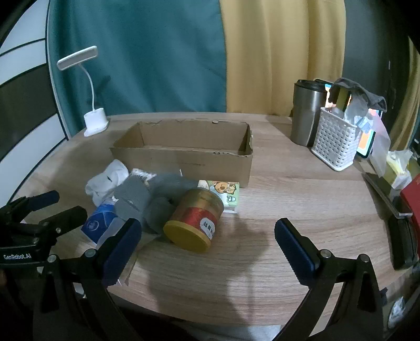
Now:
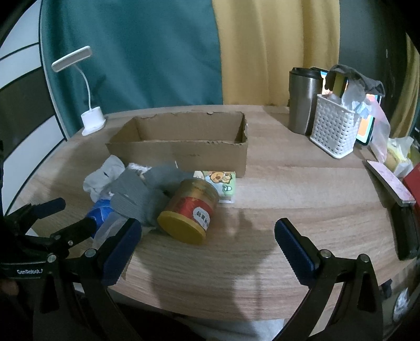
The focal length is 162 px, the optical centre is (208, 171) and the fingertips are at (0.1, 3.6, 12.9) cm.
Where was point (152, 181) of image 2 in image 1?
[156, 189]
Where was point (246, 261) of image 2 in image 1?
[247, 270]
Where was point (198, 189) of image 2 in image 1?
[204, 199]
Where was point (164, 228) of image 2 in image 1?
[168, 236]
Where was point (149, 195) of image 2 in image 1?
[154, 202]
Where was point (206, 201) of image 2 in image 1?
[212, 212]
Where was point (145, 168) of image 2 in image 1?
[149, 174]
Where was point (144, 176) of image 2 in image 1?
[149, 183]
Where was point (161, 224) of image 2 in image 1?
[166, 232]
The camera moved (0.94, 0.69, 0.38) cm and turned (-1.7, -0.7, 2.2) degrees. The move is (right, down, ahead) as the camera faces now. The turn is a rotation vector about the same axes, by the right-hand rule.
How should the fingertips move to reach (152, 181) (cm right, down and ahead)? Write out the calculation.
Same point in image 1: (156, 189)
Lens distortion: small
Corrected for the turn = (156, 189) rotated by (1.7, 0.7, -2.2) degrees = (159, 186)
Shift in x = 159 − 152 = 7 px, too small to triangulate
Depth ≈ 21.6 cm
Right of the camera ≈ -7.8 cm
Down from the camera ≈ 1.4 cm
Offset = (right, down, depth) − fingertips = (-7.8, 1.4, 21.6) − (0.1, 3.6, 12.9) = (-7.9, -2.2, 8.7) cm
Is that point where the fingertips would close? no
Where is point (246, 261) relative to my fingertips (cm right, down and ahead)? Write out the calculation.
Same point in image 1: (247, 270)
Lens distortion: too large to triangulate
Depth ≈ 15.8 cm
Right of the camera ≈ 4.3 cm
Down from the camera ≈ 10.2 cm
Offset = (right, down, depth) − fingertips = (4.3, 10.2, 15.8) − (0.1, 3.6, 12.9) = (4.2, 6.6, 2.9) cm
Is that point where the fingertips would close? no
